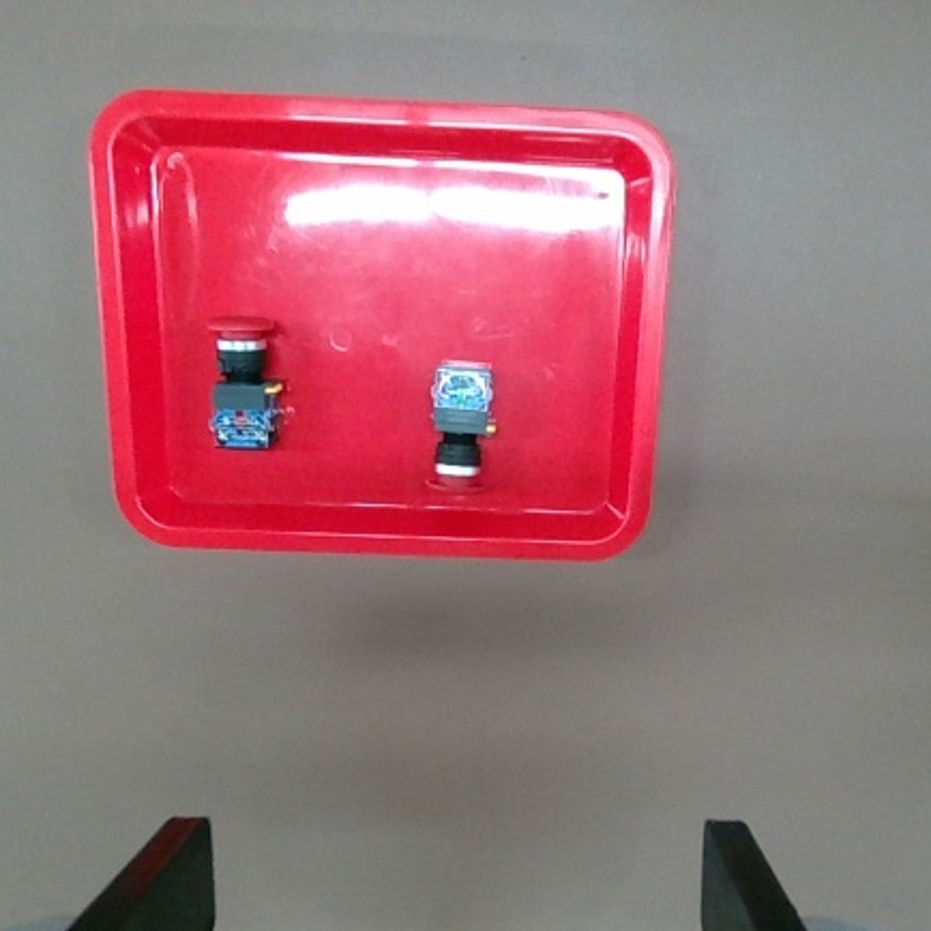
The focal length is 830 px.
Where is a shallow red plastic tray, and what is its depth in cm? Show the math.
Position in the image: (408, 237)
Edge pixels: (103, 316), (660, 338)
Size in pixels = sqrt((660 - 103)^2 + (338 - 316)^2) = 557 px
Real size: about 33.0 cm
Depth = focal length * real size / size in pixels = 830 * 33.0 / 557 = 49.2 cm
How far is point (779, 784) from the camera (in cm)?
60.2
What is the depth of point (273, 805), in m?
0.595
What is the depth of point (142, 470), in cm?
51.3
